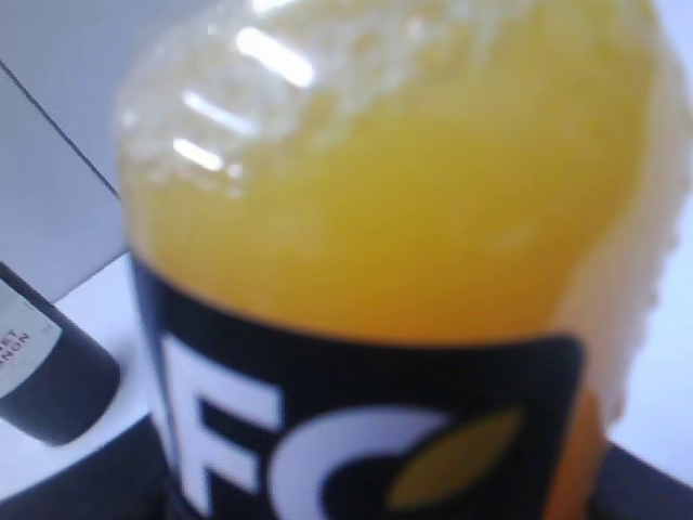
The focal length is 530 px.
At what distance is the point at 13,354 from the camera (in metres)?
0.251

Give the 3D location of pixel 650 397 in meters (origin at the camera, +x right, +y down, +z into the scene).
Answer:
(0.103, 0.053, 0.184)

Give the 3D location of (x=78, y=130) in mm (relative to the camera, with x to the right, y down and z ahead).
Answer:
(-212, -88, 416)

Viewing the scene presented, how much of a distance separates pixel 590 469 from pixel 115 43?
43.3cm

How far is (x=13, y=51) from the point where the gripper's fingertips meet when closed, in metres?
0.392

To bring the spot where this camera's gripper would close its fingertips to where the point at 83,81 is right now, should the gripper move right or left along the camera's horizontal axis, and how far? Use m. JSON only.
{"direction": "left", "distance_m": 0.204}

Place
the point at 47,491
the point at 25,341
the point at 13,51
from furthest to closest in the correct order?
the point at 13,51 → the point at 25,341 → the point at 47,491

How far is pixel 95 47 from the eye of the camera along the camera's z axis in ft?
1.314

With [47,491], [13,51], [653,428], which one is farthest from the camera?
[13,51]

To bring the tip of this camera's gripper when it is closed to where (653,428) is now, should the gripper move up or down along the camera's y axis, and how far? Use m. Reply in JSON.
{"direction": "down", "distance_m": 0.029}

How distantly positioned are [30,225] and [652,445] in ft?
1.431

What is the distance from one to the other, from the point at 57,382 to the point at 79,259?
7.97 inches

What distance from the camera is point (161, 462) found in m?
0.074

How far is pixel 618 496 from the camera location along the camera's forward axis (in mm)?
65

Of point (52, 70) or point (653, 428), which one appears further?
point (52, 70)

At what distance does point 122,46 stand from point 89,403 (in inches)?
10.47

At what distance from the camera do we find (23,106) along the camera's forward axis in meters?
0.396

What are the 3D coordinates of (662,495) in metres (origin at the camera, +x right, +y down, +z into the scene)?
(0.038, 0.031, 0.065)

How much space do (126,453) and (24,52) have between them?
0.401 meters

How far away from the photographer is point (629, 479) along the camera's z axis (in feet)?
0.228

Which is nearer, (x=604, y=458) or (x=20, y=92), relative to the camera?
(x=604, y=458)

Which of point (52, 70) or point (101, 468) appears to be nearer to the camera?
point (101, 468)

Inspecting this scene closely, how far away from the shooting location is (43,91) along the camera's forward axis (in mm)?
396

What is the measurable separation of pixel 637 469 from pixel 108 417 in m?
0.295

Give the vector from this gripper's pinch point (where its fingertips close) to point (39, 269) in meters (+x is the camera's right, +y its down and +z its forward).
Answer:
(-0.255, -0.012, 0.315)

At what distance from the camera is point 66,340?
0.907 ft

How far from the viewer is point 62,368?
272 millimetres
